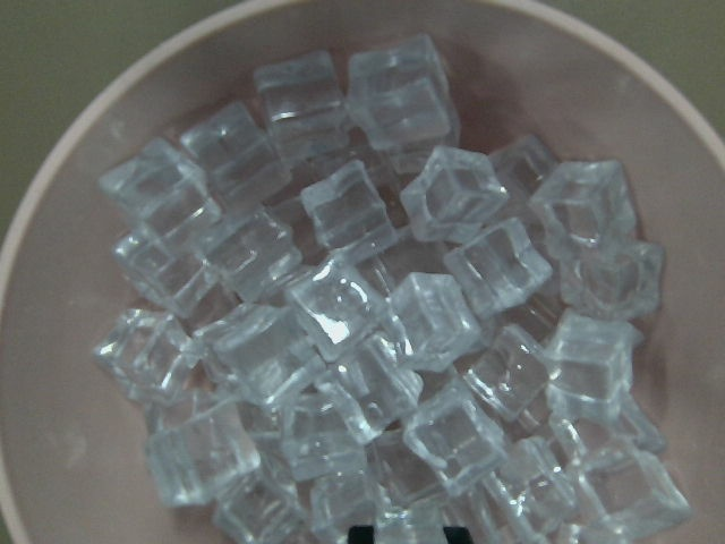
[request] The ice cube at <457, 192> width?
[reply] 0.032 meters
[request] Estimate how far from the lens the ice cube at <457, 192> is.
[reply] 0.161 meters
